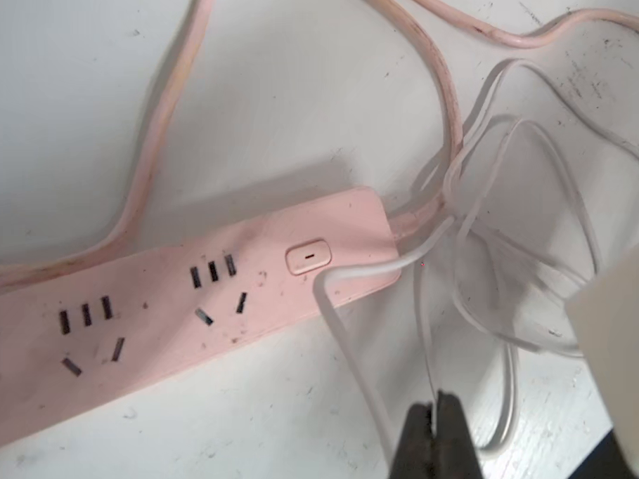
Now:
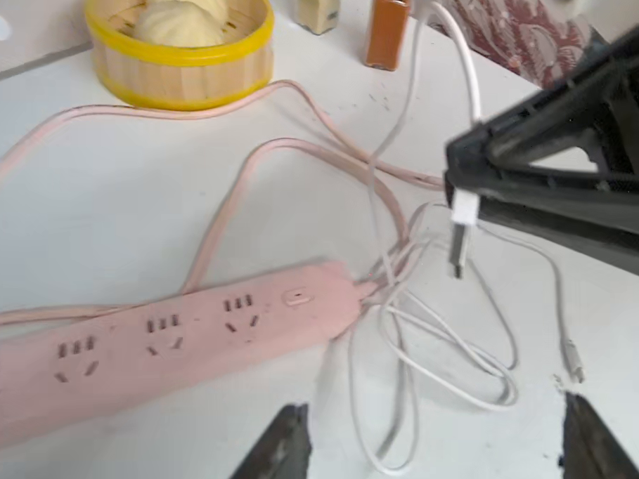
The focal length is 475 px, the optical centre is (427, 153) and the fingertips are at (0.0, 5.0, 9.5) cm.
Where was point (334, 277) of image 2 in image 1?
[363, 216]
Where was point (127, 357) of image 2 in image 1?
[29, 381]
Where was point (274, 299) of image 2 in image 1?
[272, 263]
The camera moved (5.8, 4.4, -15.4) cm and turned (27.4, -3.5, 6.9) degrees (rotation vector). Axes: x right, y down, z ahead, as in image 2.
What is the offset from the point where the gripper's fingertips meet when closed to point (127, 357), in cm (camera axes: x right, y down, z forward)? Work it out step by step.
Match in image 1: (29, 381)
Lens distortion: small
Without the rotation = (29, 381) rotated by (-27.4, 3.5, -6.9) degrees = (-52, 833)
Shift in y = 833 - 357 = 476 px
Pixels from centre = 833 - 153 = 680 px
Depth = (focal length * move down - pixels from centre * move ahead) / shift = (475 * 4.4 - 680 * (-15.4)) / 476 = (2090 - (-10472)) / 476 = 12562 / 476 = 26.4 cm
Right of the camera ~ -16.7 cm
Down from the camera ~ 10.7 cm
From the fingertips = (right, down, depth) - fingertips = (-16.7, 10.7, 26.4) - (0.0, 5.0, 9.5) = (-16.7, 5.7, 16.9) cm
Between the fingers? no
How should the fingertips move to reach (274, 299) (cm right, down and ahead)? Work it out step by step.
Match in image 1: (272, 263)
Lens distortion: small
Without the rotation = (272, 263) rotated by (-27.4, 3.5, -6.9) degrees = (299, 575)
Shift in y = 575 - 299 = 276 px
Pixels from centre = 575 - 153 = 422 px
Depth = (focal length * move down - pixels from centre * move ahead) / shift = (475 * 4.4 - 422 * (-15.4)) / 276 = (2090 - (-6498.8)) / 276 = 8588.8 / 276 = 31.1 cm
Right of the camera ~ -10.0 cm
Down from the camera ~ 9.0 cm
From the fingertips = (right, down, depth) - fingertips = (-10.0, 9.0, 31.1) - (0.0, 5.0, 9.5) = (-10.0, 4.0, 21.6) cm
Between the fingers? no
